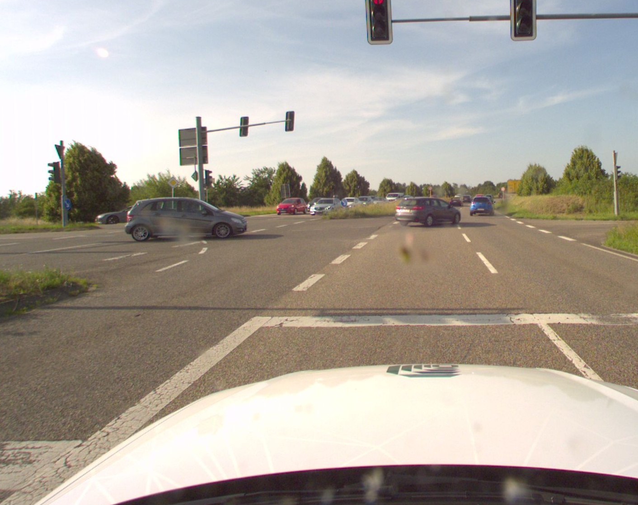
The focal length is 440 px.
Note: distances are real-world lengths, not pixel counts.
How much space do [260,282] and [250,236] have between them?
10.3 m

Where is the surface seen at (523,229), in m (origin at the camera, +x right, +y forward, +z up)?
(9.34, 18.63, 0.94)

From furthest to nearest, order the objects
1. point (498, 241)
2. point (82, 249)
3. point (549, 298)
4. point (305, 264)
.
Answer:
point (82, 249) → point (498, 241) → point (305, 264) → point (549, 298)

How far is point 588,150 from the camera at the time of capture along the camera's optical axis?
40.9 m

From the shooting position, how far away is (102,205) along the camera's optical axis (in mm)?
46571

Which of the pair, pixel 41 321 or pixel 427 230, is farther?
pixel 427 230

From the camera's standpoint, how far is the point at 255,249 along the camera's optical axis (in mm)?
14184

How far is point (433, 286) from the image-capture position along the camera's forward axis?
734 cm

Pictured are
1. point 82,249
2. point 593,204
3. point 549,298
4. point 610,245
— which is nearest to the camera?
point 549,298

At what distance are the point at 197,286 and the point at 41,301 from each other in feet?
6.94

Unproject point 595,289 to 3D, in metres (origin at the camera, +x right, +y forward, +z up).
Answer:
(4.47, 6.44, -0.64)

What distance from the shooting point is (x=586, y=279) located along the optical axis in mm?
7189

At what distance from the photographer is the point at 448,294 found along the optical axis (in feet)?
22.0

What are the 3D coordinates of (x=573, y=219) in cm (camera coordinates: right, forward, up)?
(1545, 2410, 180)

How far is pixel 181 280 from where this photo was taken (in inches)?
361

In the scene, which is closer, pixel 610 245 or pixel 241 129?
pixel 610 245

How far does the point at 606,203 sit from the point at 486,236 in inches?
707

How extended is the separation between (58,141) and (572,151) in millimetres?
43433

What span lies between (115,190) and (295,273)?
4268 centimetres

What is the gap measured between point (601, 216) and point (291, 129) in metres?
21.5

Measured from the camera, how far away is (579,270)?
320 inches

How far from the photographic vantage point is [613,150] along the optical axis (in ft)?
74.4

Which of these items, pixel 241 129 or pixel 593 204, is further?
pixel 241 129
